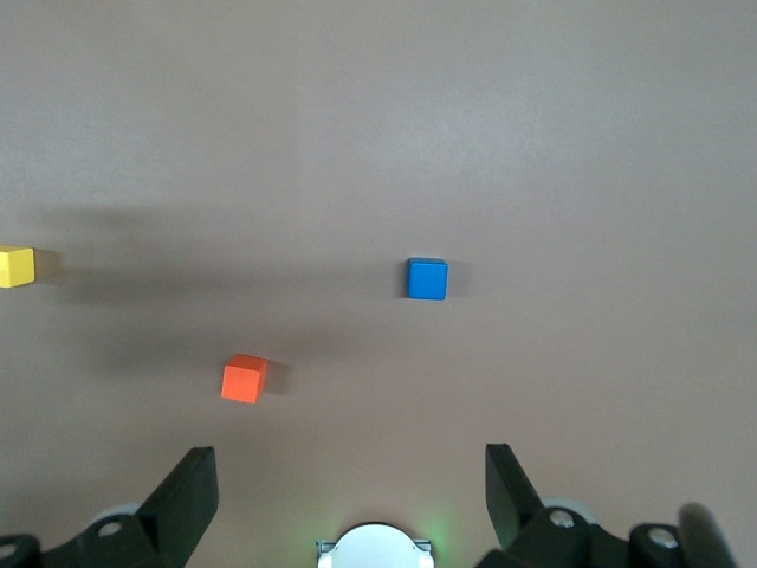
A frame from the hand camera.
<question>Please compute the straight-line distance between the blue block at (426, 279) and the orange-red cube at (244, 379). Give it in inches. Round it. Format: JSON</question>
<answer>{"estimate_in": 11}</answer>
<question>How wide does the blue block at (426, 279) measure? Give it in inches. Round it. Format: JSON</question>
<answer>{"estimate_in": 2}</answer>
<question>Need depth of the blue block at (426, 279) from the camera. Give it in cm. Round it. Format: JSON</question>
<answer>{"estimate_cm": 61}</answer>
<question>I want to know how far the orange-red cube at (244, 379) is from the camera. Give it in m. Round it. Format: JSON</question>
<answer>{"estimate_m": 0.64}</answer>
